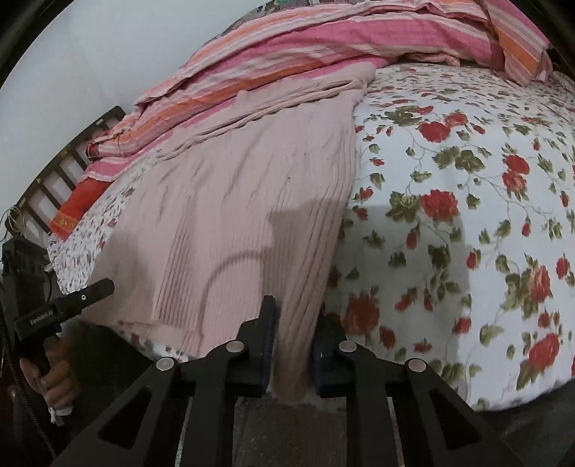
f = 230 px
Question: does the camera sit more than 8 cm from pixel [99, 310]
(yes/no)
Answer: Yes

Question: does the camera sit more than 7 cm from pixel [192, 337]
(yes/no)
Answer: Yes

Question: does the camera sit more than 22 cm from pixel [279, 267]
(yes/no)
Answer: No

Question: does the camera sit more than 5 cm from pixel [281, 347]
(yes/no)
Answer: Yes

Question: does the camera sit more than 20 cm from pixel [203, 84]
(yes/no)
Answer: Yes

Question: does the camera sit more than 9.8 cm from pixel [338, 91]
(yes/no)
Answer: Yes

